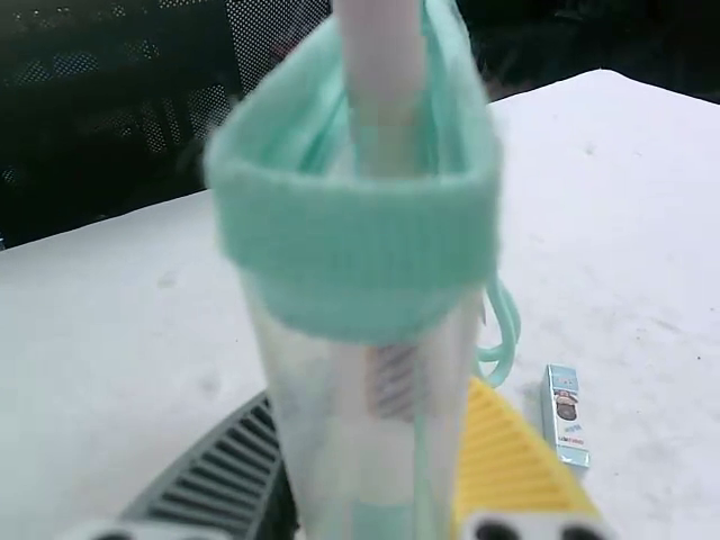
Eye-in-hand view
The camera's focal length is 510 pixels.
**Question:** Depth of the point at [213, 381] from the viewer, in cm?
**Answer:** It's roughly 30.3 cm from the lens.

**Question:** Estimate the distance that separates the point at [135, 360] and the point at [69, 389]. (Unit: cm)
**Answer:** The distance is about 3.9 cm.

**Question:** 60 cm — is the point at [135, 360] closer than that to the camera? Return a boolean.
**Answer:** true

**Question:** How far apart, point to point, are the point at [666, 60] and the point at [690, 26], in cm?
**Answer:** 9.6 cm or so.

